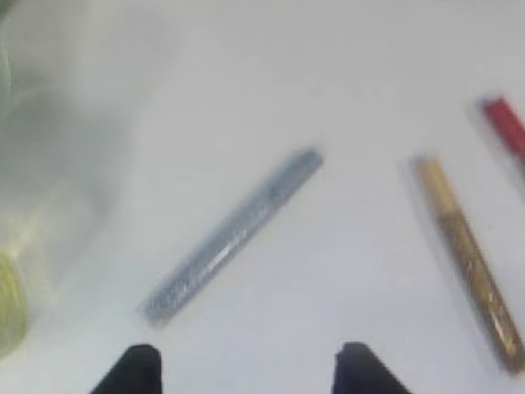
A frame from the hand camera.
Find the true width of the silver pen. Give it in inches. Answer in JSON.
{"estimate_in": 0.7}
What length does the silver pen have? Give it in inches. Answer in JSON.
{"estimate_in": 5.1}
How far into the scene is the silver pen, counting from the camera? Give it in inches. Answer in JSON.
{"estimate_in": 14.0}
